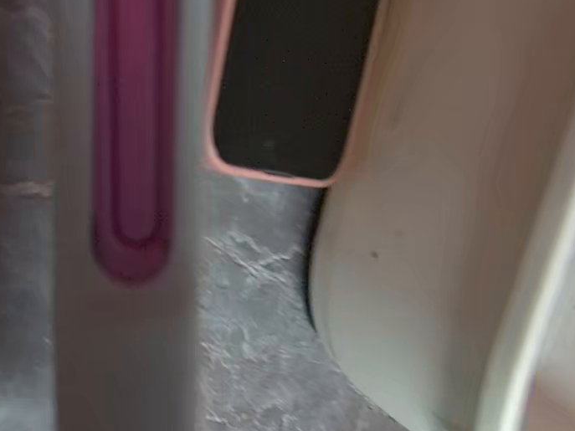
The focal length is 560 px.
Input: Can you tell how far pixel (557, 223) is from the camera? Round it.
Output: ~0.16m.
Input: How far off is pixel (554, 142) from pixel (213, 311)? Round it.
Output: ~0.10m.
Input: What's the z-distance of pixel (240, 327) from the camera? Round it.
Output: ~0.20m.
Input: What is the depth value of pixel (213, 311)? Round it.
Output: ~0.19m.
